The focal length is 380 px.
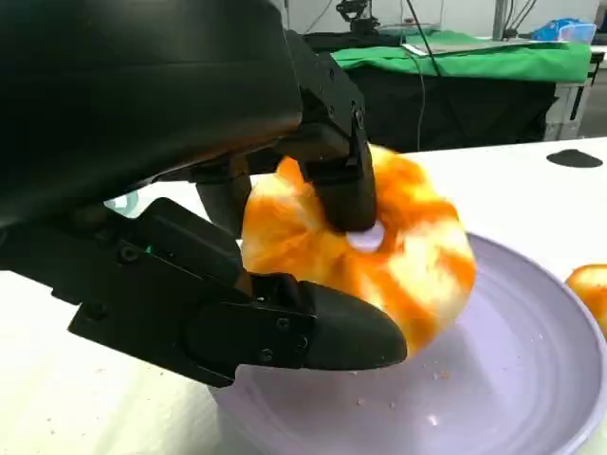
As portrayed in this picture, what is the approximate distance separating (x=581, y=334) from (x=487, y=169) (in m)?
0.305

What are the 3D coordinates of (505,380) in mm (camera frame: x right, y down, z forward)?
(97, 76, 183)

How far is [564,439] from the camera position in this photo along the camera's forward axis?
0.462ft

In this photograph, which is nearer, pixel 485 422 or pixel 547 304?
pixel 485 422

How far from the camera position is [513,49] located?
2.406ft

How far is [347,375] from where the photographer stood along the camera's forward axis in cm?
19.3

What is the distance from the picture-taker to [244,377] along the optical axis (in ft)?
0.625

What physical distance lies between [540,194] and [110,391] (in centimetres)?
40.5

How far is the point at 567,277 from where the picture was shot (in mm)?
234

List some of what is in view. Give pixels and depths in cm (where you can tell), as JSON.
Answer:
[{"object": "plate", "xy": [518, 379], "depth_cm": 18.3}, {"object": "bread", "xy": [407, 251]}]

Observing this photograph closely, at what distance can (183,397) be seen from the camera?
188mm

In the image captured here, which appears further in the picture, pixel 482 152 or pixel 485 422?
pixel 482 152

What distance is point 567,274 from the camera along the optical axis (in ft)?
0.847

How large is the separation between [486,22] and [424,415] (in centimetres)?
209.3

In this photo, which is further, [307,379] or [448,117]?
[448,117]

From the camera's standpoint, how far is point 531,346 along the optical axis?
0.199 m

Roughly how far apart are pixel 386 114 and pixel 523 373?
0.646m

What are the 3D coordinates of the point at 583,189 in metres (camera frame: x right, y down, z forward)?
(0.285, -0.042, 0.383)
